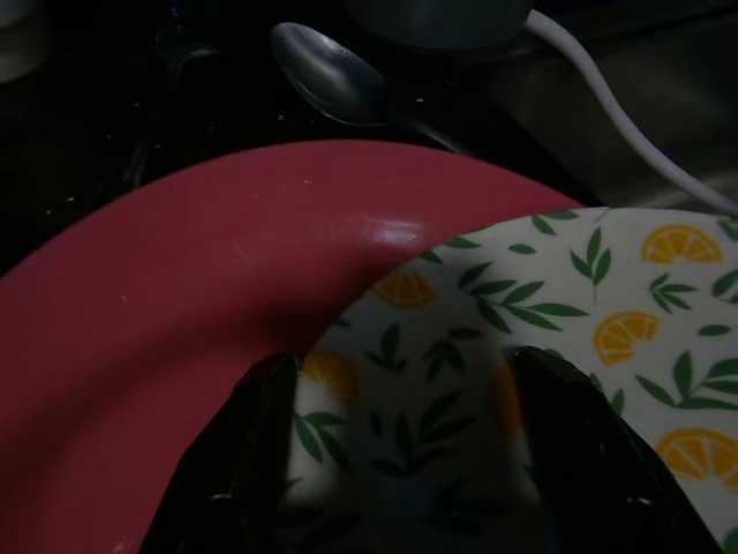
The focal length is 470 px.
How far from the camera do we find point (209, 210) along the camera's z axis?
134mm

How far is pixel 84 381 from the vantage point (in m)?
0.113

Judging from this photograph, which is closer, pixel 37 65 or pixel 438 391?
pixel 438 391

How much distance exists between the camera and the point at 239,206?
0.448 ft

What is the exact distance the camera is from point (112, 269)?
0.121 m

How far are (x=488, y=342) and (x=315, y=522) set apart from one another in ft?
0.174

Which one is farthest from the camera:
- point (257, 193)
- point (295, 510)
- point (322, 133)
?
point (322, 133)

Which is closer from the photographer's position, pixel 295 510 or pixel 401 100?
pixel 295 510

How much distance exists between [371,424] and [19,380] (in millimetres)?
80

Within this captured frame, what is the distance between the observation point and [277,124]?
196mm

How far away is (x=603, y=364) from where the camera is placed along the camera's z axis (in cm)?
10.8

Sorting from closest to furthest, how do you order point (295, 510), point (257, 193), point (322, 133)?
point (295, 510) → point (257, 193) → point (322, 133)

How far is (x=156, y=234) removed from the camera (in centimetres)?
12.8

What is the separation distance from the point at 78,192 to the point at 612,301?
6.67 inches

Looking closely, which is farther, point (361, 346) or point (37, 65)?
point (37, 65)

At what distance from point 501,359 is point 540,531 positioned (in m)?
0.035

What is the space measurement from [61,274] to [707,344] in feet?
0.520

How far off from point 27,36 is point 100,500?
0.201 metres

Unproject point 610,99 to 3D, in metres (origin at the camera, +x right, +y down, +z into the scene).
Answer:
(0.151, -0.112, 0.293)

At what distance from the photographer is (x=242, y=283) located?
134mm

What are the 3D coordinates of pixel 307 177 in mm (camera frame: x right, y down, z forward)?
(-19, -30, 143)

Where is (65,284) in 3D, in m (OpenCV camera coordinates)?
(-0.076, 0.002, 0.116)

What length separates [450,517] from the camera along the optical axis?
3.54 inches
